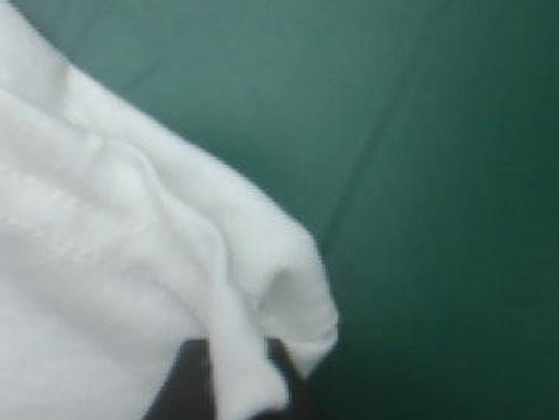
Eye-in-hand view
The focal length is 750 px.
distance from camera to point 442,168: 14.7 cm
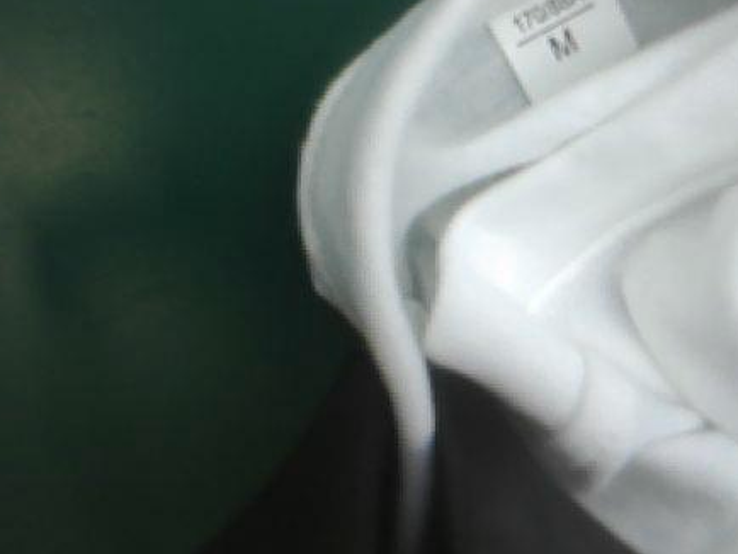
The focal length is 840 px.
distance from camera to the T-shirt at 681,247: 10.6 cm
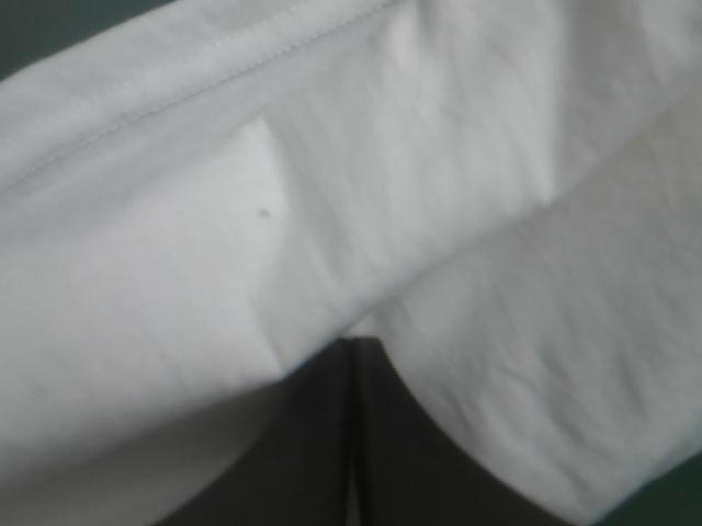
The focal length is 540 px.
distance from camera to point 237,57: 11.5 cm
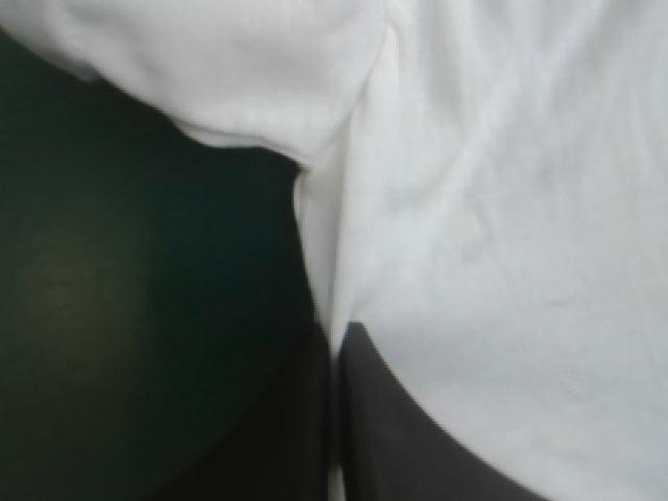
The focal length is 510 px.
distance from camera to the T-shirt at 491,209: 14.9 cm
